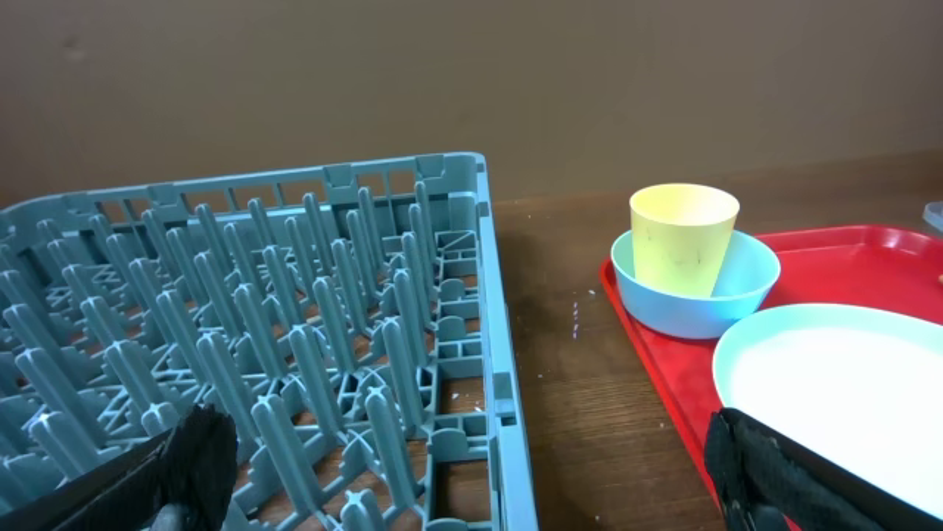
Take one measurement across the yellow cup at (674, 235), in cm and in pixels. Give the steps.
Actual size ≈ 6.6 cm
Opposite edges: (632, 225), (725, 248)
Size in pixels = √((725 - 632)² + (248 - 225)²) = 96 px
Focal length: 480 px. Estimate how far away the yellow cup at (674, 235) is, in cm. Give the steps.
Distance from the camera = focal length × actual size / size in pixels = 480 × 6.6 / 96 = 33.0 cm
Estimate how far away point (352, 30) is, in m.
0.52
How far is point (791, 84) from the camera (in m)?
0.57
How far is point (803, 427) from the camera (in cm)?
27.8
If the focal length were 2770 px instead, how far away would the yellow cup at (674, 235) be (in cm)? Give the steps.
Distance from the camera = focal length × actual size / size in pixels = 2770 × 6.6 / 96 = 190.4 cm
